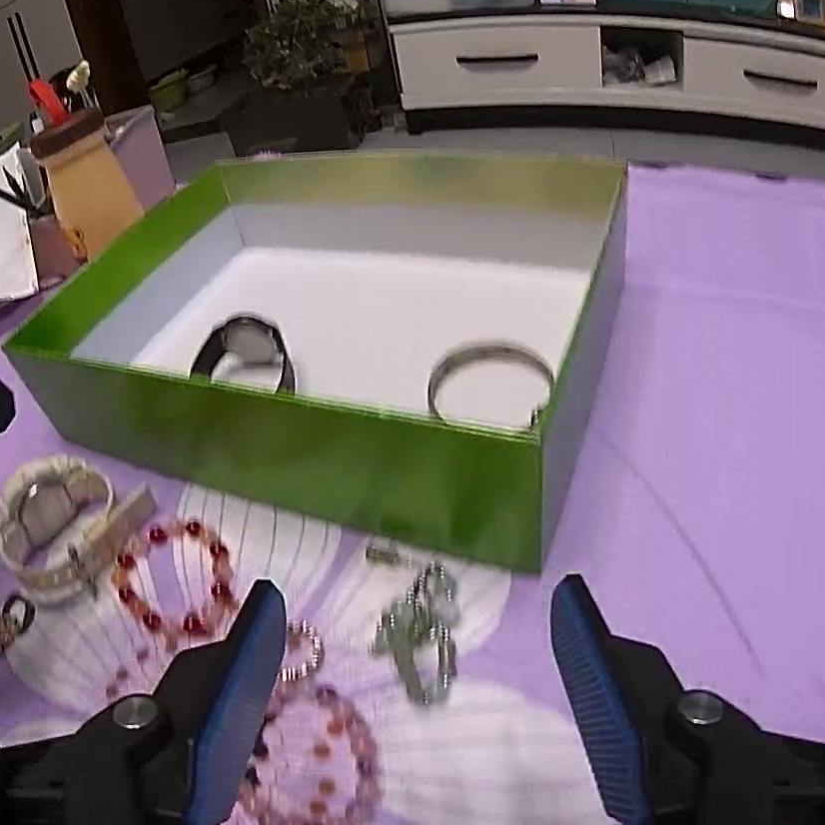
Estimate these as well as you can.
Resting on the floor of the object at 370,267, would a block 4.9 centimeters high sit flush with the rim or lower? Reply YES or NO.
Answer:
YES
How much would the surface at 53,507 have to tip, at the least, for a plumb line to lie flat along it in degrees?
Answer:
1 degree
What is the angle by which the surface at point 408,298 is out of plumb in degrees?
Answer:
89 degrees
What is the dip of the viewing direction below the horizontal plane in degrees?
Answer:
43 degrees
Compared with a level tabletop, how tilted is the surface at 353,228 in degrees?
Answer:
89 degrees
